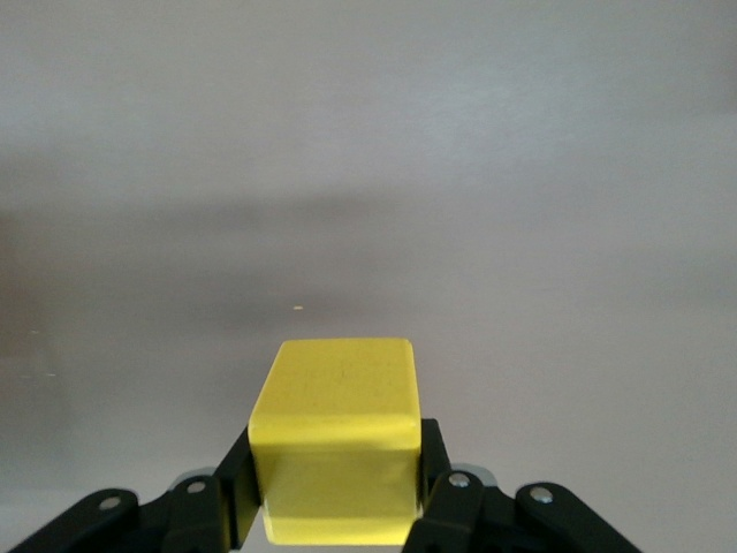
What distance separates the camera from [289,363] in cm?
14.7

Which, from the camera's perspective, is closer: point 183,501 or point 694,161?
point 183,501

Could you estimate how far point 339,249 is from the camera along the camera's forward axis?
1.515 feet

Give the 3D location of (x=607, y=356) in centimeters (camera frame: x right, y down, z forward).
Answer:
(25.1, 8.3, 47.0)

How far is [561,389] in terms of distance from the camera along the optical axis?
48.4 cm

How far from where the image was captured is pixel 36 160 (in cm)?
46.1

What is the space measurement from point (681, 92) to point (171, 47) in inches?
18.73

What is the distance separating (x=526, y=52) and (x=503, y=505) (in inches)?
15.93

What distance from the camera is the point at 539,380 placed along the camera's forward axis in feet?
1.585

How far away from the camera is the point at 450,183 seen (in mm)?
436

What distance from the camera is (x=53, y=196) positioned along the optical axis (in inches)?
18.50

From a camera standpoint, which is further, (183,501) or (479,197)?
(479,197)

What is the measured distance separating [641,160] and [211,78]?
1.372 ft

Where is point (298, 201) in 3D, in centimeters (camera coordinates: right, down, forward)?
(-7.3, -7.8, 45.2)

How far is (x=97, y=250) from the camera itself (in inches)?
19.00

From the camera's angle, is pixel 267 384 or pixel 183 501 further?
pixel 267 384

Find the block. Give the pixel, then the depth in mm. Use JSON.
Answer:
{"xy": [336, 444], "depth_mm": 121}

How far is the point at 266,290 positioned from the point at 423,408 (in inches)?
8.59
